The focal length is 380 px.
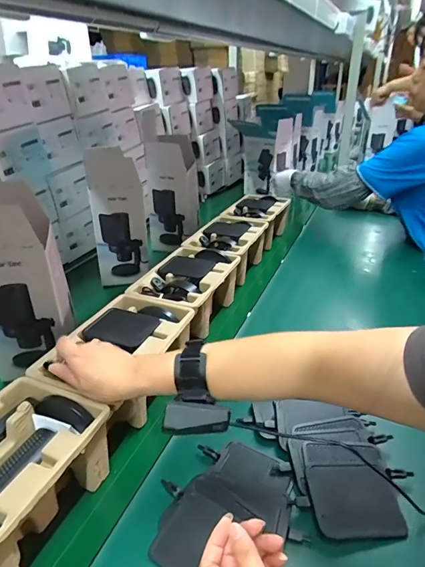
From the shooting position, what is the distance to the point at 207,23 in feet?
5.908

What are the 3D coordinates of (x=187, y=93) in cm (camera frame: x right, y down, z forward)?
(-9.8, -74.0, 148.8)

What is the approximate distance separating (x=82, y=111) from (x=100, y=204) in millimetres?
337

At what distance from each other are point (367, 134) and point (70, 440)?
1.917 m

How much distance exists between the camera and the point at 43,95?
894 mm

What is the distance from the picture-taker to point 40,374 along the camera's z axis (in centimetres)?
49.0

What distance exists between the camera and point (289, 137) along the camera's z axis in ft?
4.799

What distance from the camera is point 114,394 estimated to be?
43.0 centimetres

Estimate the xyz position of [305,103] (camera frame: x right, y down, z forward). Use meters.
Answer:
(0.399, -0.771, 1.636)

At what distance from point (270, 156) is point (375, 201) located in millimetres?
433

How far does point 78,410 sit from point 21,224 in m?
0.262

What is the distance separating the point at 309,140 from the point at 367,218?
655 mm

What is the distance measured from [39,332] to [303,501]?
0.453 m

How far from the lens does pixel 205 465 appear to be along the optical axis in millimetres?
484

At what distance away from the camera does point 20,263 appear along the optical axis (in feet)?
1.807

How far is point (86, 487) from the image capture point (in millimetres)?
465

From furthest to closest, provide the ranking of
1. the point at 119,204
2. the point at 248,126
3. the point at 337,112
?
1. the point at 337,112
2. the point at 248,126
3. the point at 119,204

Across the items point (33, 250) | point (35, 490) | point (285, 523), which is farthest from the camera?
point (33, 250)

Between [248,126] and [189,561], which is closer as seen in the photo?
[189,561]

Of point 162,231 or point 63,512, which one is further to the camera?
point 162,231

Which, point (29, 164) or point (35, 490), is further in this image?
point (29, 164)

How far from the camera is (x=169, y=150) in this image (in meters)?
0.977

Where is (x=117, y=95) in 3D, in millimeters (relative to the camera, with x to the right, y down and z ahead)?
(-285, -567, 1152)
